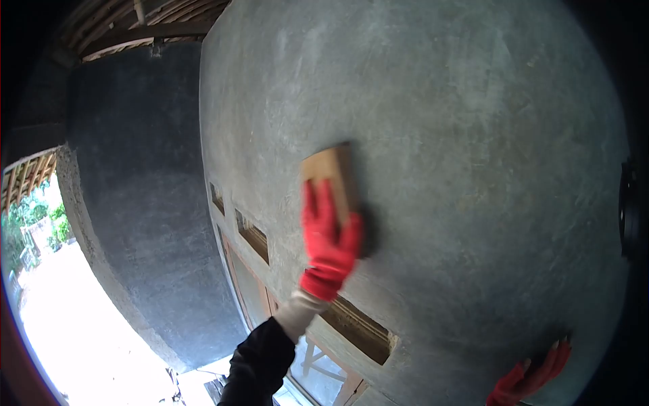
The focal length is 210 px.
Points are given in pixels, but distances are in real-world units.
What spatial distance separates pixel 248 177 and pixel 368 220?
0.472m

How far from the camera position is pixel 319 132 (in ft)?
1.161

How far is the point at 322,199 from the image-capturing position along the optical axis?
0.304 metres

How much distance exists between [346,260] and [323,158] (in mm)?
154

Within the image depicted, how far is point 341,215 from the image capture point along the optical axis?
11.91 inches

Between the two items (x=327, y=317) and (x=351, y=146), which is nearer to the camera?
(x=351, y=146)

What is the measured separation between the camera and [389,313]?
1.078ft

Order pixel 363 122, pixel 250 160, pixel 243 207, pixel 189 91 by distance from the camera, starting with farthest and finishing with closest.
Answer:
pixel 189 91 > pixel 243 207 > pixel 250 160 > pixel 363 122

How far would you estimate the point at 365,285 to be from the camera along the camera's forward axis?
358 mm

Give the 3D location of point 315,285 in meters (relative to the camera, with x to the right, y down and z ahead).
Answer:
(-0.006, 0.114, 0.296)

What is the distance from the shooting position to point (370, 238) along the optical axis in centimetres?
32.6

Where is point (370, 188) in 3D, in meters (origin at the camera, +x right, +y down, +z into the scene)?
(0.077, -0.031, 0.301)

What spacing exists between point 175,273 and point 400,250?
1.689 meters

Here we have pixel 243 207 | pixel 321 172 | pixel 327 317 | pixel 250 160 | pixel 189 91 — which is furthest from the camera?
pixel 189 91

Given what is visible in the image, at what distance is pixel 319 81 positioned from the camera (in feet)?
1.039

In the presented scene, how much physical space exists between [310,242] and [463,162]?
0.830 feet

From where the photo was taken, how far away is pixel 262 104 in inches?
18.70

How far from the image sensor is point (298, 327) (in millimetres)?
297

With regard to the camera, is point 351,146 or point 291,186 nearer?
point 351,146

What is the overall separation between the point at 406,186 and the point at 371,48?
0.681 ft

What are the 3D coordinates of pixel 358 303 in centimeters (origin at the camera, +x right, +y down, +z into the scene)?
(8.0, 19.2, 38.6)

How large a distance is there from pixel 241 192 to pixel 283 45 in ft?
1.774

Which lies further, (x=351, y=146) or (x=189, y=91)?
(x=189, y=91)
